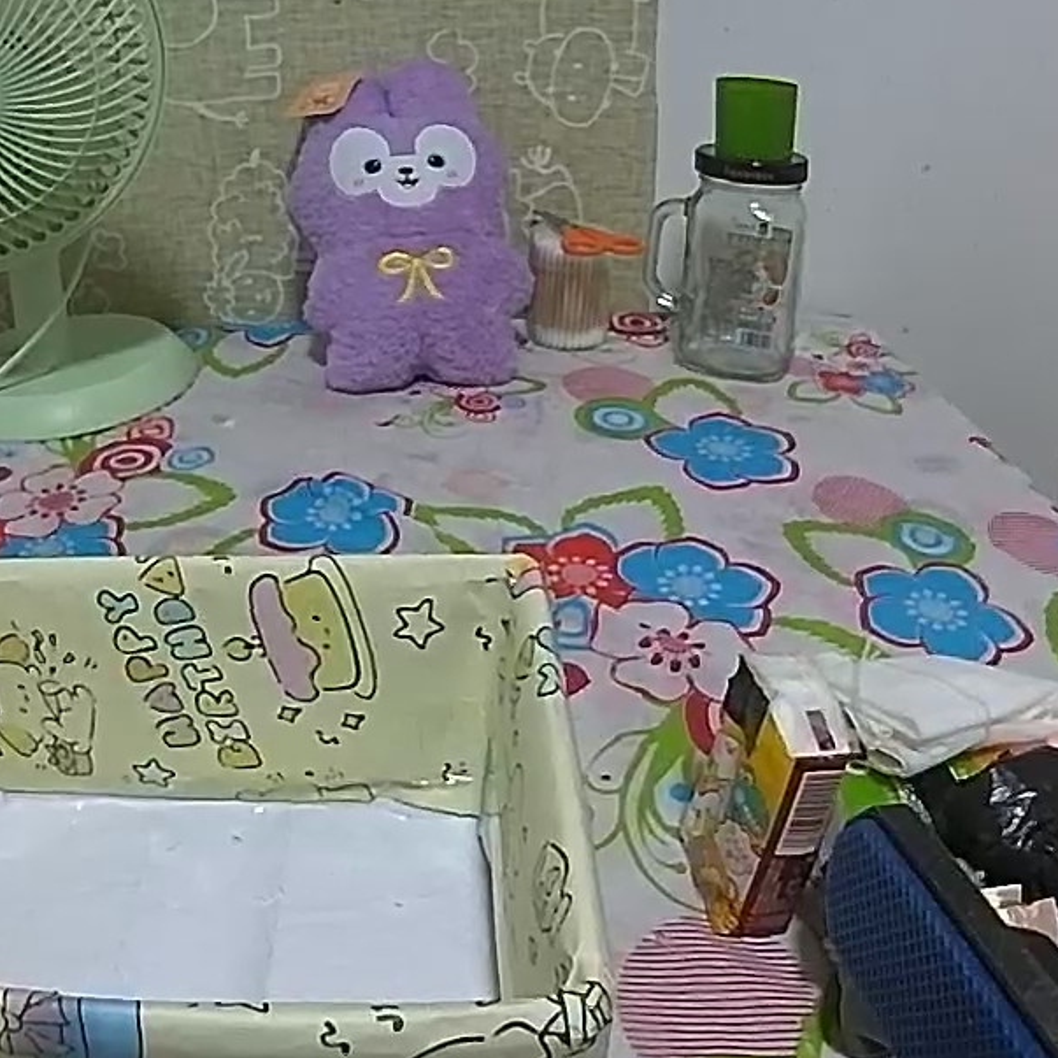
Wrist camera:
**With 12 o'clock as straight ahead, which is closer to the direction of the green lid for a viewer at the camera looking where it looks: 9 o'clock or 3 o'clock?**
3 o'clock

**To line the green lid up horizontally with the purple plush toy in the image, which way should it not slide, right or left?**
right

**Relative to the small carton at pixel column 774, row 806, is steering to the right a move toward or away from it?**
toward

